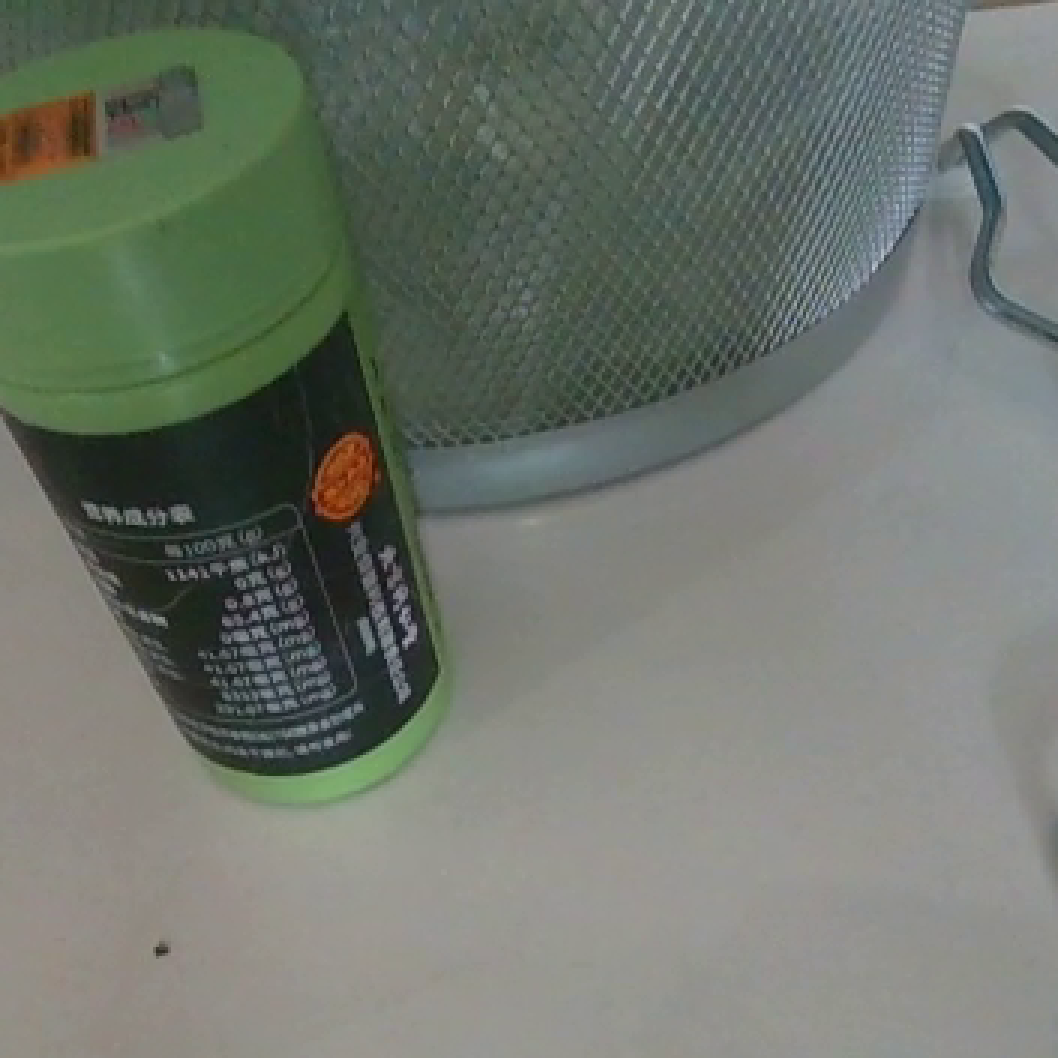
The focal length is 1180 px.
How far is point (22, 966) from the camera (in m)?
0.189
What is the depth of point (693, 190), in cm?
19.5
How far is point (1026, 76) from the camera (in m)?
0.311
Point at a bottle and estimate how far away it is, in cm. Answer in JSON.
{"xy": [121, 214], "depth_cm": 12.1}
